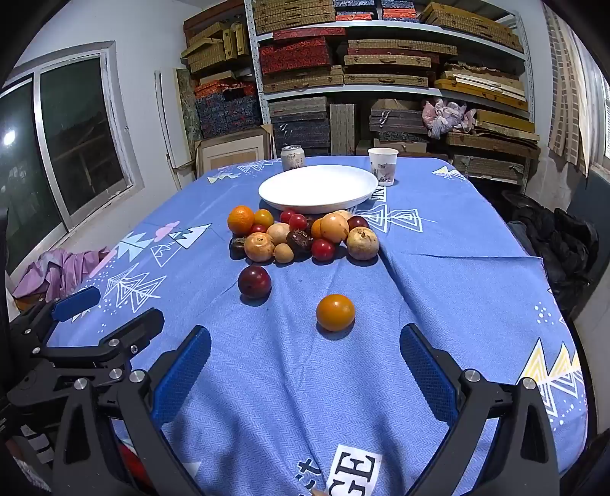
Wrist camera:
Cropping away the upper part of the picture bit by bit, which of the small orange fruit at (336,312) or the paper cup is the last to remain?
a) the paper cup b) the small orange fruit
b
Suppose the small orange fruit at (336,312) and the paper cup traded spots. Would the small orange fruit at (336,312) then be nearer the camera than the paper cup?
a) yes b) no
b
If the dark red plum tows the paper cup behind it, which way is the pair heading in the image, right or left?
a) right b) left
b
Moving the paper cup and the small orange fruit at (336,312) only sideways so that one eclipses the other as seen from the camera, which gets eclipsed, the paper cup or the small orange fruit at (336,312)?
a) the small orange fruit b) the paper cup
b
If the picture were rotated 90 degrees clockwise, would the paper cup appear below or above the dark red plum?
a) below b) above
a
